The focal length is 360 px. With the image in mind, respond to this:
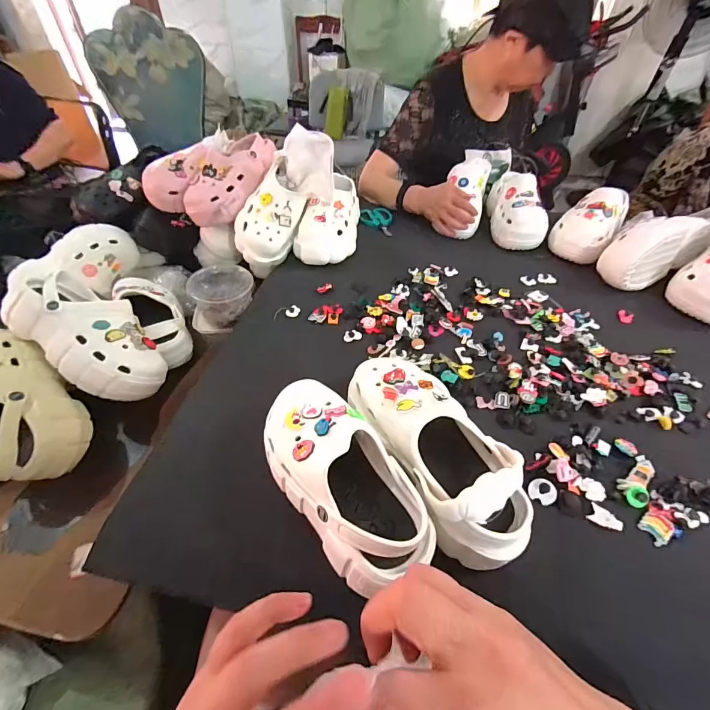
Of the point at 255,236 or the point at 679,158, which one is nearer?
the point at 255,236

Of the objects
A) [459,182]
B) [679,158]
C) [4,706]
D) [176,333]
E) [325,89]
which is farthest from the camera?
[325,89]

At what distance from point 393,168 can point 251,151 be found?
0.363 meters

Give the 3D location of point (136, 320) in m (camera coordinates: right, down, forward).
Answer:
(-0.363, -0.057, 0.606)

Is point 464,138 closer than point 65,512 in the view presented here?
No

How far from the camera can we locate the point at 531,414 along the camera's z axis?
19.95 inches

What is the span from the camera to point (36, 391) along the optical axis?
1.652 feet

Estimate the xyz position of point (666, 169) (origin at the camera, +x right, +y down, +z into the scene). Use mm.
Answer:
(1000, -595, 1171)

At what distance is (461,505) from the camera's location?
1.091 ft

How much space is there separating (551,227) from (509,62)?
404 millimetres

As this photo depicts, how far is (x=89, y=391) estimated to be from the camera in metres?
0.545

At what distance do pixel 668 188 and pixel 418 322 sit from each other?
46.92 inches

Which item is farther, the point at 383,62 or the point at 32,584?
the point at 383,62

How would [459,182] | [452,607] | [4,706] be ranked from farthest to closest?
[459,182] → [4,706] → [452,607]

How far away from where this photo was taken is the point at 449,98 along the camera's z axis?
3.015ft

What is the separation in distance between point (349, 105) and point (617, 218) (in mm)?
1834

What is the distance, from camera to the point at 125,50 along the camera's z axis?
1.439 meters

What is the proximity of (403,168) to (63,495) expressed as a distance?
997 millimetres

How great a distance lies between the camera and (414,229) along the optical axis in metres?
0.913

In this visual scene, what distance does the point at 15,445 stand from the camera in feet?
1.545

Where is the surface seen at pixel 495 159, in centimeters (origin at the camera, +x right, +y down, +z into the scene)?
(38.9, -54.3, 101.2)

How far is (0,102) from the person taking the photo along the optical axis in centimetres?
125.7

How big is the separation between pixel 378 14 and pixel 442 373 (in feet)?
8.567
